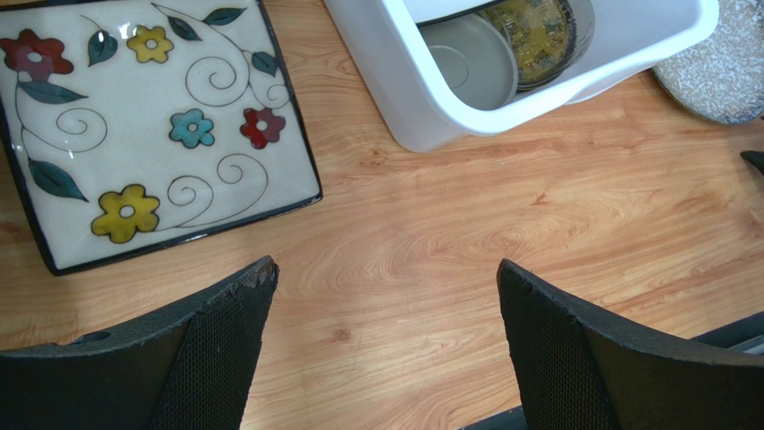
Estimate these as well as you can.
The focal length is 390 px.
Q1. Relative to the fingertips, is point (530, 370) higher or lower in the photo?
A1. Lower.

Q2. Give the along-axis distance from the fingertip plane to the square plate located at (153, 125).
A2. About 18.4 cm.

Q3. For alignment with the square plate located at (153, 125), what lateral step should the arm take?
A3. Left 19.8 cm.

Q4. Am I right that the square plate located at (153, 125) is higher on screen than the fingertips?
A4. Yes.

